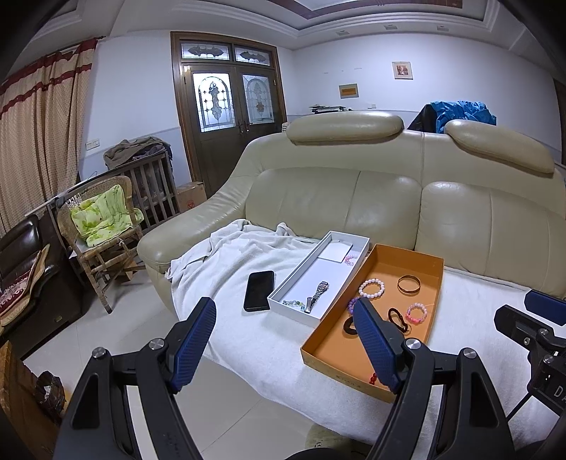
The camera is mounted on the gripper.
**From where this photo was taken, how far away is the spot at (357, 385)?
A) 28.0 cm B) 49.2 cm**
A) 28.0 cm

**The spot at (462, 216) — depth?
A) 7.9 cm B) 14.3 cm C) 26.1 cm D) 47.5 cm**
D) 47.5 cm

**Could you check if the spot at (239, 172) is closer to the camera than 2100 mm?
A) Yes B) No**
A) Yes

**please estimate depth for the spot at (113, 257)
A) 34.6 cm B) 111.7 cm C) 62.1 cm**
B) 111.7 cm

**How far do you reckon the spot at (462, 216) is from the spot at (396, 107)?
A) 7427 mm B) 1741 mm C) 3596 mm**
C) 3596 mm

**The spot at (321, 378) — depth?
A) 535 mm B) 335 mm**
B) 335 mm

